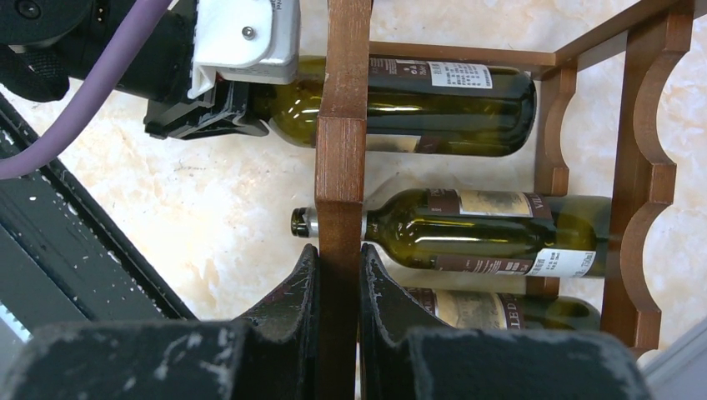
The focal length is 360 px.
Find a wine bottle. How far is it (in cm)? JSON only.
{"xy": [443, 229], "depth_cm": 30.1}
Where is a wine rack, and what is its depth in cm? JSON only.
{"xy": [646, 31], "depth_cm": 23.4}
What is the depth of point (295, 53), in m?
0.173
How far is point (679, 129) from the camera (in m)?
0.382
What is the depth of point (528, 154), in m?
0.377
